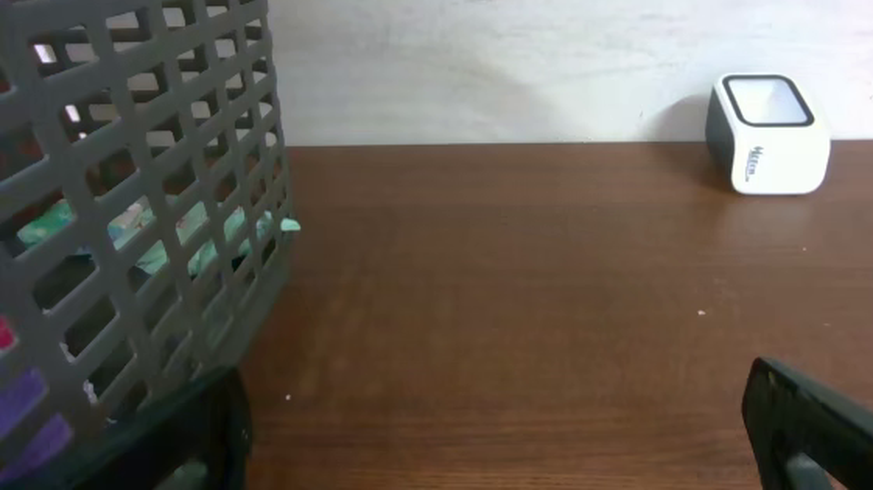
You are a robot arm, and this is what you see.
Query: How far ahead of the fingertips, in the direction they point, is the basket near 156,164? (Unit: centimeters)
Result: Roughly 13.4 cm.
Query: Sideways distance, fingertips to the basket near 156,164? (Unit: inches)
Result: About 5.9 in left, I think.
